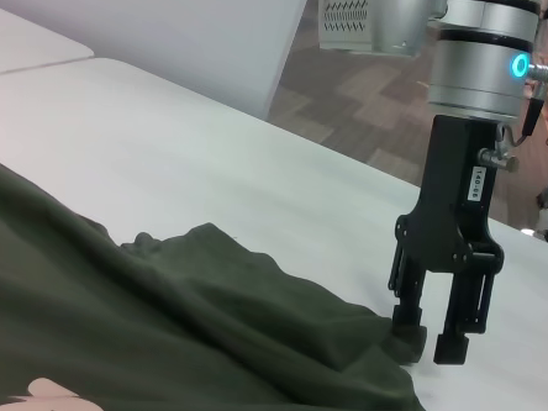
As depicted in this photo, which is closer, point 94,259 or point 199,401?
point 199,401

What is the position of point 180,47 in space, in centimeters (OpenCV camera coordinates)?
(-11.1, -18.9, 90.3)

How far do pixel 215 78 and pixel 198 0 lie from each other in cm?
9.1

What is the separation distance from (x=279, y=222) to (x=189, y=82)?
14.06 inches

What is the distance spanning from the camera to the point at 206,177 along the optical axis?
0.65m

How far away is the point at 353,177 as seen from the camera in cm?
77.9

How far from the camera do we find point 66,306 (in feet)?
1.32

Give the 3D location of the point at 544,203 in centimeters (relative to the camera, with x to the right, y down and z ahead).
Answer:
(78.2, -0.7, 214.2)

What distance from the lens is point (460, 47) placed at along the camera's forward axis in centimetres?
39.4

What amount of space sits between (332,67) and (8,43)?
4.27 m

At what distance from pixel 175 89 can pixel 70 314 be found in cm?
49.5

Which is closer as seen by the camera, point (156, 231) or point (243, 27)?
point (156, 231)

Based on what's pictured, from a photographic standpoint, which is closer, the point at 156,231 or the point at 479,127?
the point at 479,127

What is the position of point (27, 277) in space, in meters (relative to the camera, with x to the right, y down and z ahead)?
(-0.134, 0.039, 0.423)

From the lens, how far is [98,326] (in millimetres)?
397

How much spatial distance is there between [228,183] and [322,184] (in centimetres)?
11.6

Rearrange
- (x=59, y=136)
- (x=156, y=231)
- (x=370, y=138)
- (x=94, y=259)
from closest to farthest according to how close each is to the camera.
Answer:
1. (x=94, y=259)
2. (x=156, y=231)
3. (x=59, y=136)
4. (x=370, y=138)

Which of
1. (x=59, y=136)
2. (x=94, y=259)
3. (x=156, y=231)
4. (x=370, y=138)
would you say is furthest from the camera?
(x=370, y=138)

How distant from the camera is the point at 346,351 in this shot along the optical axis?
416 mm

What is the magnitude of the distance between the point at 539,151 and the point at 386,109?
1.06 m

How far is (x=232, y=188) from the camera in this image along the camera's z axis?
0.65 m

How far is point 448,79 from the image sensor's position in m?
0.40

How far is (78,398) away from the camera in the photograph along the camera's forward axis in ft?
1.06
